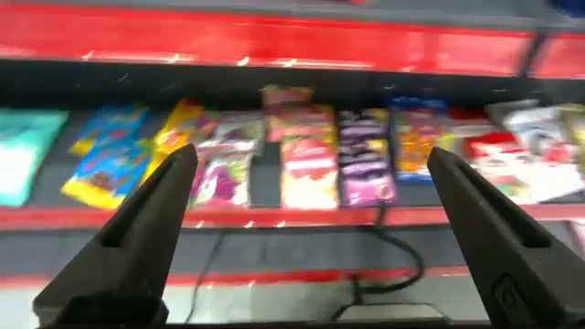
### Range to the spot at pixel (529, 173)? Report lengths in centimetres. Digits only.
68.5

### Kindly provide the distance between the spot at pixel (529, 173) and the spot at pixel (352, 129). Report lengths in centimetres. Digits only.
41.5

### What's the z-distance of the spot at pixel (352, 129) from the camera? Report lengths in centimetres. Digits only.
69.8

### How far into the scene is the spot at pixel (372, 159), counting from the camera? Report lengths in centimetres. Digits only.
66.0

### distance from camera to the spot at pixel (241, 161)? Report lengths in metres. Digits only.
0.608

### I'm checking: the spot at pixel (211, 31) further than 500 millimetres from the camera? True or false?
false

